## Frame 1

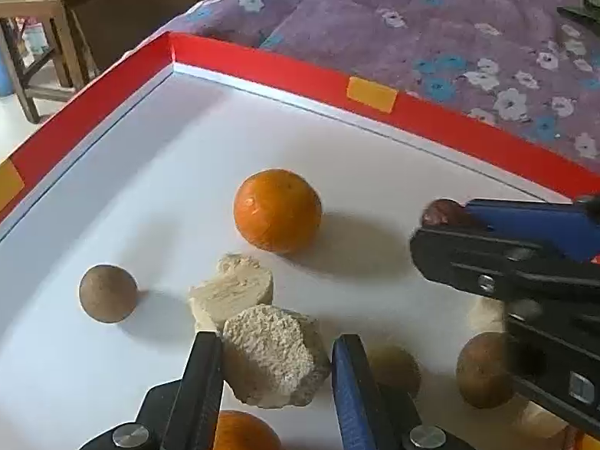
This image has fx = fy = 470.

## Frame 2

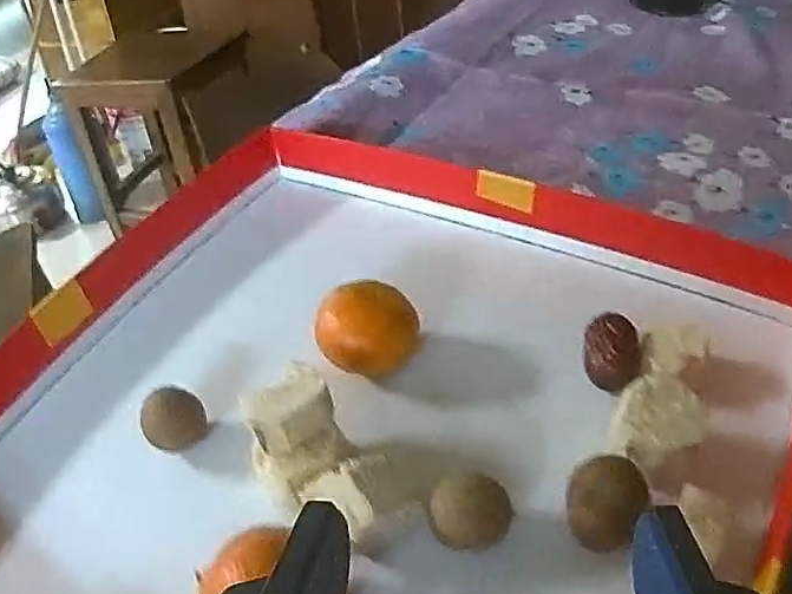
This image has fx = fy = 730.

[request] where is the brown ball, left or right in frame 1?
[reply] left
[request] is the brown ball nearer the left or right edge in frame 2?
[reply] right
